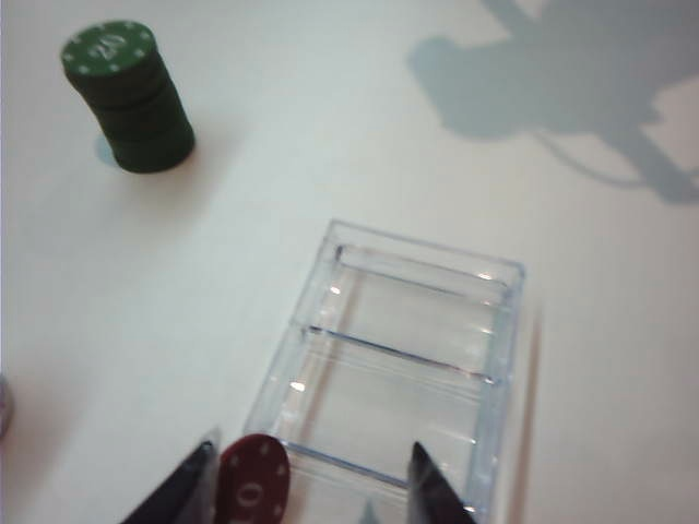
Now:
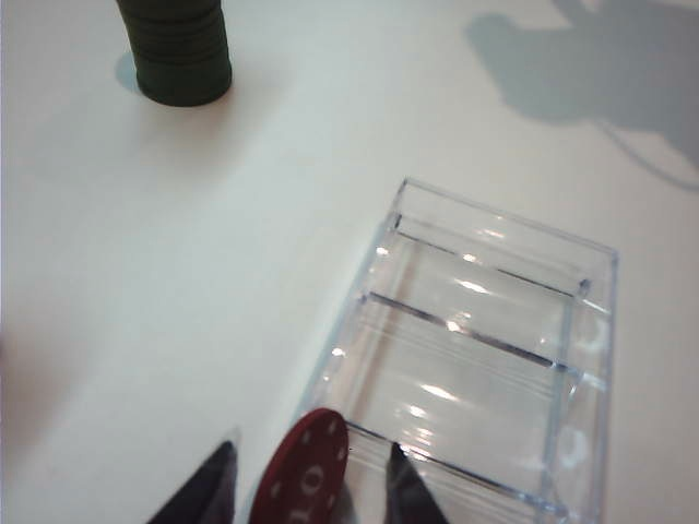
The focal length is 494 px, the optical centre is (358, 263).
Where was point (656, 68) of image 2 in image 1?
[598, 66]
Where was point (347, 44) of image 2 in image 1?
[298, 90]
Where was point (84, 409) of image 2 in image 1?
[79, 450]
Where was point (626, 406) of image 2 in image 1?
[549, 404]
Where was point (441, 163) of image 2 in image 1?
[384, 193]
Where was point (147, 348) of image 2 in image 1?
[128, 393]
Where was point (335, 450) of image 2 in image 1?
[274, 468]
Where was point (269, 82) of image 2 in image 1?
[227, 138]
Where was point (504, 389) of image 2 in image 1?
[435, 398]
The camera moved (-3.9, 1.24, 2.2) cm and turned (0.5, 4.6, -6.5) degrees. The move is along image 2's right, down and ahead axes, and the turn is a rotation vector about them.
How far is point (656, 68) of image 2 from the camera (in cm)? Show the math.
Same point in image 1: (598, 66)
Lens distortion: small
Corrected for the turn = (598, 66) rotated by (-0.5, -4.6, 6.5) degrees = (570, 103)
Disparity in x = 570 - 656 = -86 px
Pixels from centre = 570 - 358 = 212 px
Depth = (focal length * move right - pixels from centre * move ahead) / disparity = (494 * (-3.9) - 212 * 2.2) / (-86) = (-1926.6 - 466.4) / (-86) = -2393 / (-86) = 27.8 cm
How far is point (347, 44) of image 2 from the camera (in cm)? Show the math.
Same point in image 1: (298, 90)
Lens distortion: small
Corrected for the turn = (298, 90) rotated by (-0.5, -4.6, 6.5) degrees = (278, 85)
Disparity in x = 278 - 347 = -69 px
Pixels from centre = 278 - 358 = -80 px
Depth = (focal length * move right - pixels from centre * move ahead) / disparity = (494 * (-3.9) - (-80) * 2.2) / (-69) = (-1926.6 - (-176)) / (-69) = -1750.6 / (-69) = 25.4 cm
